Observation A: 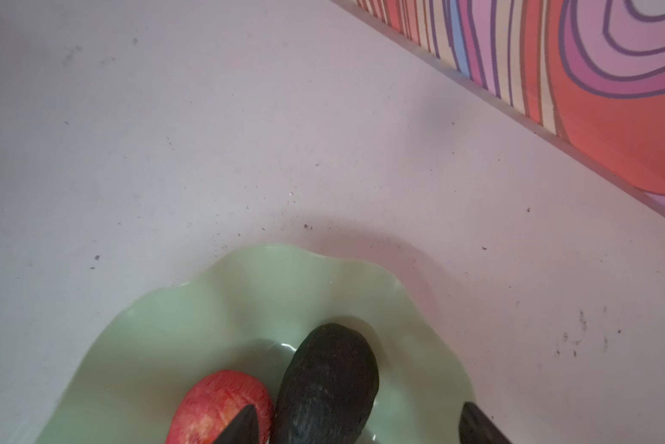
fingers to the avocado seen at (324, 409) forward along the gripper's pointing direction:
39 mm
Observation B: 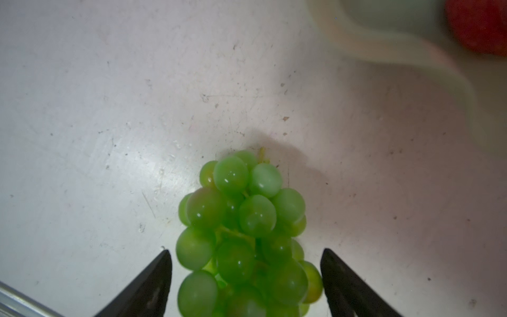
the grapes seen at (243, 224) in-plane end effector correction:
1 mm left; 23 mm up
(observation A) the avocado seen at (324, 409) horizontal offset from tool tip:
18 mm left
